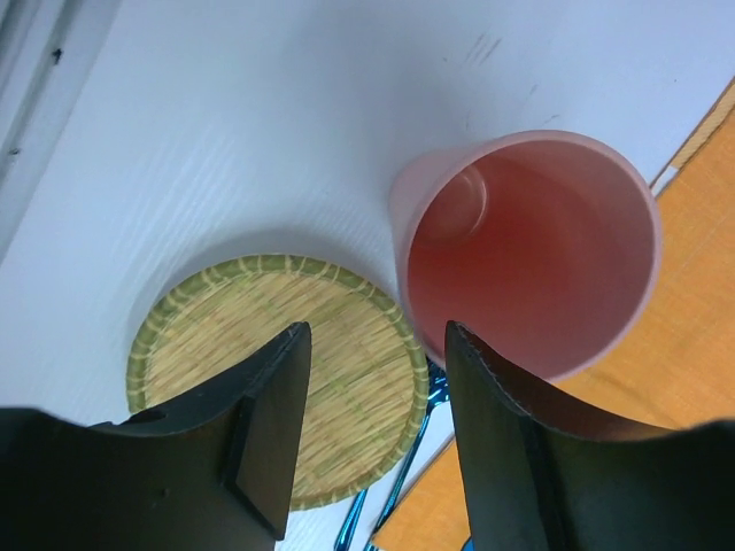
**Question:** The plate at (347, 390) and the cup at (540, 264): distance?
**Answer:** It's about 0.146 m.

**Question:** Checking: how far is point (360, 211) from my camera right now?
**Answer:** Somewhere near 0.260 m.

**Question:** Guess how far the plate at (347, 390) is from the lens.
**Answer:** I'd say 0.285 m.

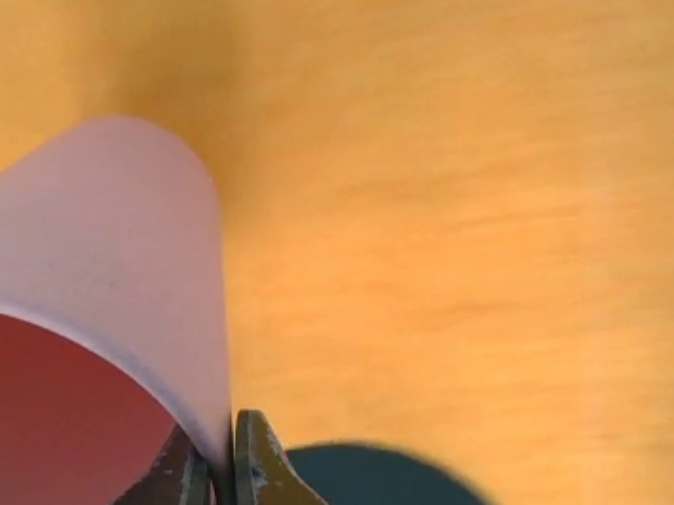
**Question:** Point (333, 257) and the cup at (73, 276): distance?
**Answer:** It's about 0.157 m.

**Question:** Checking: how far is the cup at (73, 276) from my camera right now?
**Answer:** Somewhere near 0.116 m.

**Question:** Guess how far point (188, 168) is from the lens.
**Answer:** I'd say 0.236 m.

